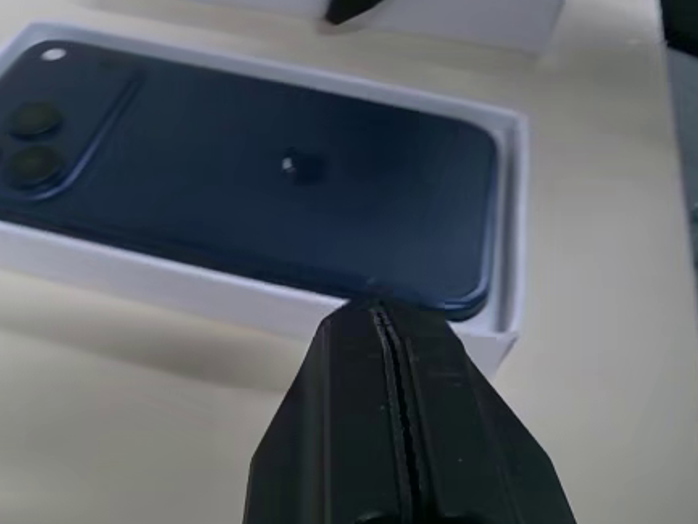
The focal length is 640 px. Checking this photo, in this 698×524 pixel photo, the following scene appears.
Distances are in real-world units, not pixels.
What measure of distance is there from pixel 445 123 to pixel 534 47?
0.086m

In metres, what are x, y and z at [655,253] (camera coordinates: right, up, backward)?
(0.096, 0.003, -0.203)

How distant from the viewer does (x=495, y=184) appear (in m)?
0.192

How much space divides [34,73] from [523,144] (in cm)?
15.8

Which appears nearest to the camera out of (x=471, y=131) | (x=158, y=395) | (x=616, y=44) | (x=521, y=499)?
(x=521, y=499)

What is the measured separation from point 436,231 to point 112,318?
89 millimetres

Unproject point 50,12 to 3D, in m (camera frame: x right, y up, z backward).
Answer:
(-0.115, 0.096, -0.238)

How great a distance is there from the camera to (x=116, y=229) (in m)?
0.160

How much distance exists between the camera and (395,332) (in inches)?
3.15

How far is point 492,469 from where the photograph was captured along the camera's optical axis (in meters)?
0.062

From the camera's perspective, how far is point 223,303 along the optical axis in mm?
160

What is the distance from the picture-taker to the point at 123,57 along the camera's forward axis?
0.200 m

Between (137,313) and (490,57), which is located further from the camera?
(490,57)

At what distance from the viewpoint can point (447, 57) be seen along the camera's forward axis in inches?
9.96

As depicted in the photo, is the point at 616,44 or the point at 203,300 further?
the point at 616,44

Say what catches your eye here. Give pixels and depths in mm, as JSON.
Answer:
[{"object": "lid", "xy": [447, 15], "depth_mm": 256}, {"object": "white box", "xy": [205, 295], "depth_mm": 159}]

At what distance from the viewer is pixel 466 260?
171 millimetres

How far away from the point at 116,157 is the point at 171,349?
57 mm
